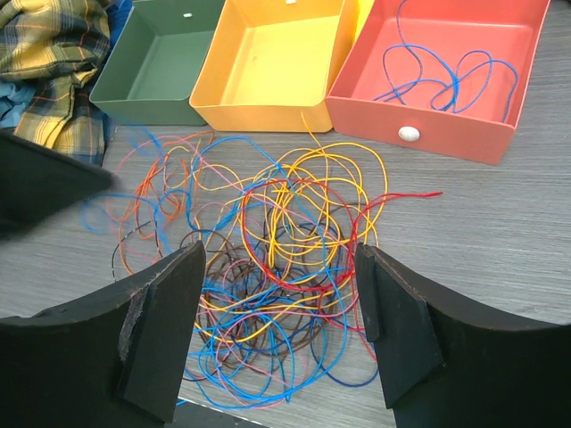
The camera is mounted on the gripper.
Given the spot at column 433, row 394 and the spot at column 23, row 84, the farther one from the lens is the spot at column 23, row 84.
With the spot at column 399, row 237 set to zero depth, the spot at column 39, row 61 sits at 14.4 cm.
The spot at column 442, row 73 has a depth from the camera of 41.7 cm.
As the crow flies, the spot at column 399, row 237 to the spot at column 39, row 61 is 55.5 cm.
